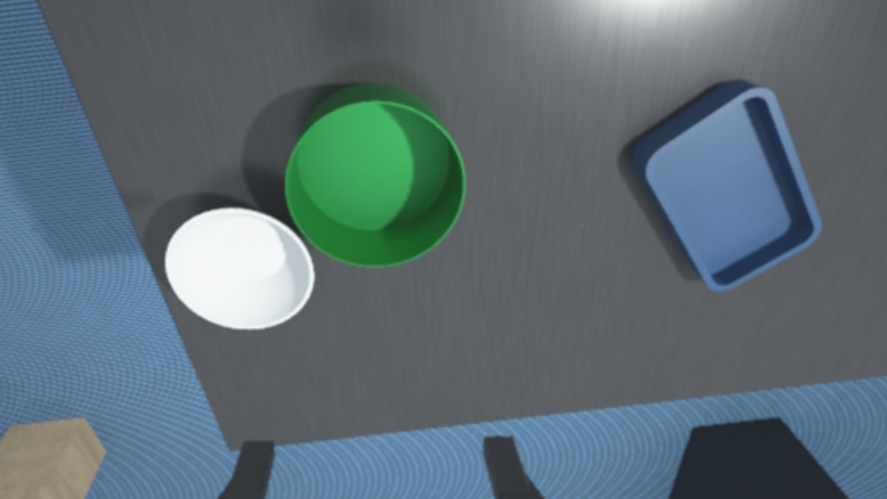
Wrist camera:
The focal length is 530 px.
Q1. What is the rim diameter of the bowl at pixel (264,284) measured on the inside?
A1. around 101 millimetres

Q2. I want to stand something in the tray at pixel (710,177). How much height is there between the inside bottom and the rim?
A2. around 17 millimetres

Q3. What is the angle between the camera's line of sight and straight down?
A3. around 32°

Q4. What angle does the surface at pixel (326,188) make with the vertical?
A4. around 90°

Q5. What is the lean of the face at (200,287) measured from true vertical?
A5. around 33°

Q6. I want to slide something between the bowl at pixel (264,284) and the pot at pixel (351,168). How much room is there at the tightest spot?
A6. around 11 millimetres

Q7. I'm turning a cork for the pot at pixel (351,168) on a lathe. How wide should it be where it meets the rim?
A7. around 114 millimetres

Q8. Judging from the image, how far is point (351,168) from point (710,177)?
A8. around 274 millimetres

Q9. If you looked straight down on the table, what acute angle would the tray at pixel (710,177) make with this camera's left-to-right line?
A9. around 54°

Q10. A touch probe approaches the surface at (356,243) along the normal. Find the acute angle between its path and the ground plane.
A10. around 3°

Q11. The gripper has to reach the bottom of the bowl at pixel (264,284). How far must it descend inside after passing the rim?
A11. around 33 millimetres

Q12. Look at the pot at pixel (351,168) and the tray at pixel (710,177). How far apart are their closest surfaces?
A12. around 137 millimetres

